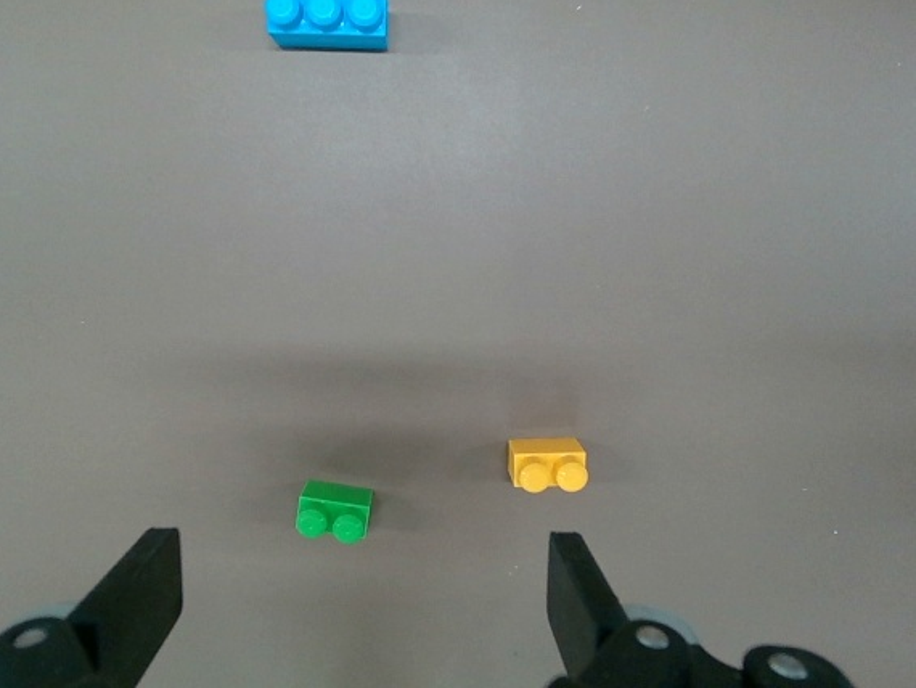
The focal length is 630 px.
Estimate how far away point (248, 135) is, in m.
0.536
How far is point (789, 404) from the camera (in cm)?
56.4
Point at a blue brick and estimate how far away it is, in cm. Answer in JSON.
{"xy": [325, 20], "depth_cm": 47.8}
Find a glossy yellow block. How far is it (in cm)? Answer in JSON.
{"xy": [542, 463], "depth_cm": 53.3}
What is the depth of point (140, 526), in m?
0.589
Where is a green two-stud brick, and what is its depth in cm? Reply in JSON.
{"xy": [331, 507], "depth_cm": 54.2}
